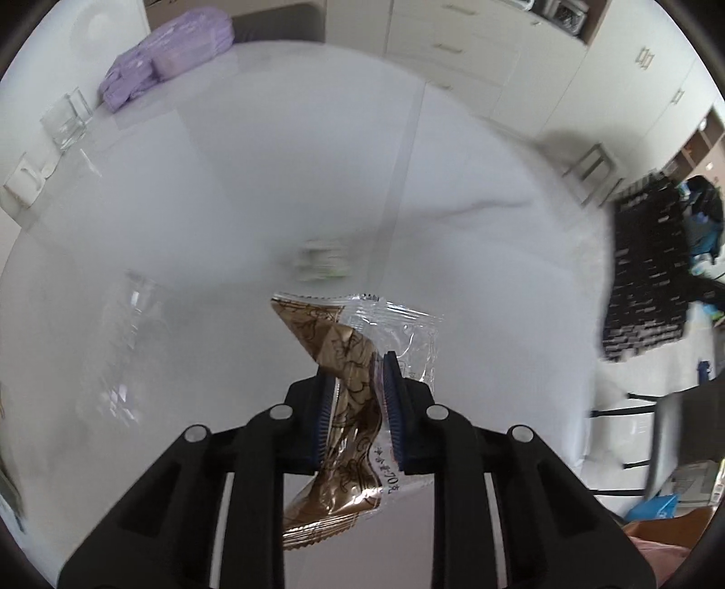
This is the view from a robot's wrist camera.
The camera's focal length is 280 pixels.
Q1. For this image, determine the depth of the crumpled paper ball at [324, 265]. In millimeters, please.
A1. Maybe 220 mm.

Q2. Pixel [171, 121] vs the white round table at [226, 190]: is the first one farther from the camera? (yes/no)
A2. Yes.

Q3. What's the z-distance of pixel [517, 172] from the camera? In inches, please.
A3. Roughly 12 in from the viewpoint.

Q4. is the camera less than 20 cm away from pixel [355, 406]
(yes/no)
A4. Yes.

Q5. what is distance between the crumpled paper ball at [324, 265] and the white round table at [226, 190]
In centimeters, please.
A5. Around 13 cm, point to point.

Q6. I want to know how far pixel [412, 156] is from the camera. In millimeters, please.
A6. Pixel [412, 156] sits about 278 mm away.

